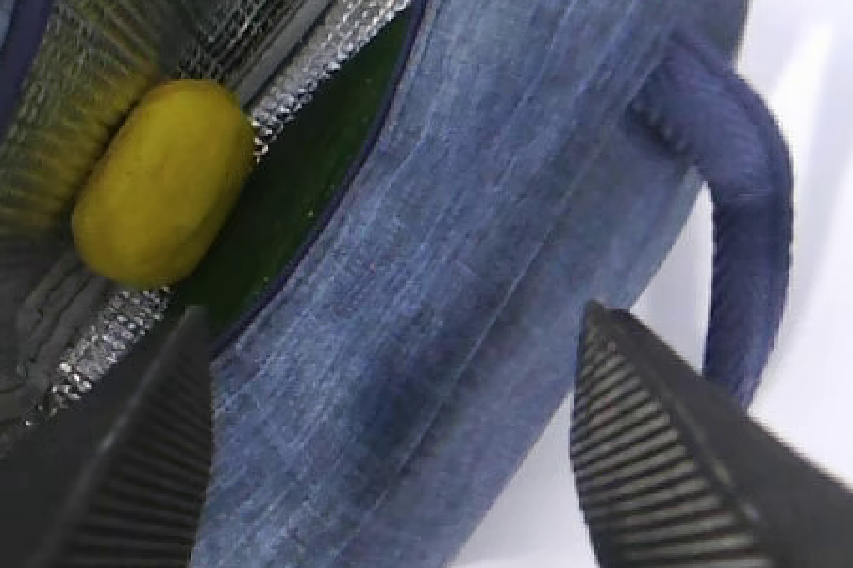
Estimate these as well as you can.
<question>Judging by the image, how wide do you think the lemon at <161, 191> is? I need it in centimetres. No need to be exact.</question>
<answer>4 cm.</answer>
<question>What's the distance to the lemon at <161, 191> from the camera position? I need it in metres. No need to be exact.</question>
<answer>0.26 m.</answer>
